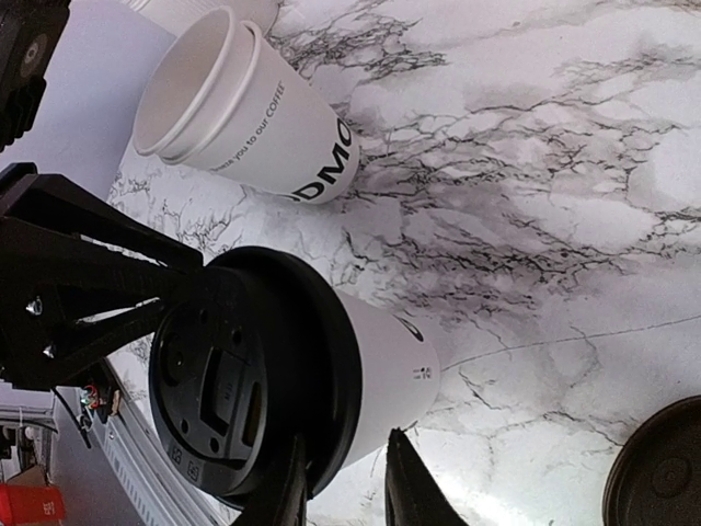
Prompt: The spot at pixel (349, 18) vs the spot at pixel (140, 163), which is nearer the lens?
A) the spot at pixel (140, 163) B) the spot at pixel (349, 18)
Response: B

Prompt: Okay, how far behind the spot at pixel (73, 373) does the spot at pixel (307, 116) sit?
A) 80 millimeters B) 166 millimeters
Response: A

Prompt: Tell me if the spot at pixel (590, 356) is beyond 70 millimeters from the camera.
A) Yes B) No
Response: A

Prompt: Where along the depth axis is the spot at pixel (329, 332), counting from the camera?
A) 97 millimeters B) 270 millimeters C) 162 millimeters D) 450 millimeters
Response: A

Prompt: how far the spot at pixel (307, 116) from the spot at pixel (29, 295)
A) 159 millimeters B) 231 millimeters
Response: A

